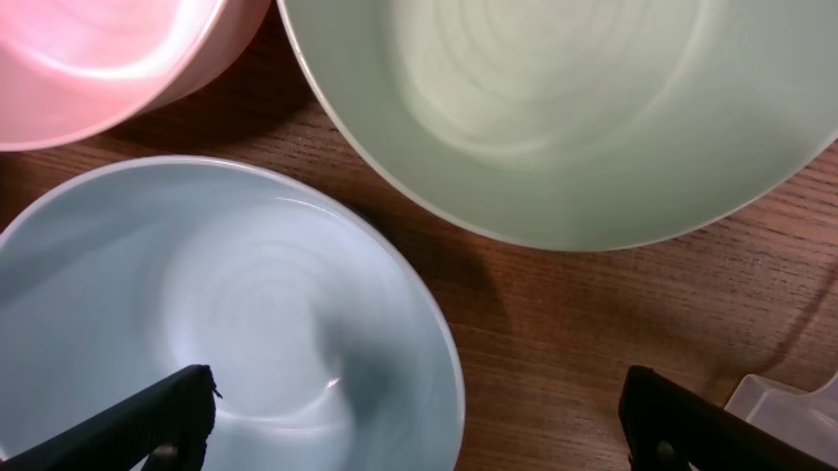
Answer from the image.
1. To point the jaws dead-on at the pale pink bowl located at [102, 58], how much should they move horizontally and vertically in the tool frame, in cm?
9.4 left / 6.5 up
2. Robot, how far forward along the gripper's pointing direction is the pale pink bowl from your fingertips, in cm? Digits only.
6.6
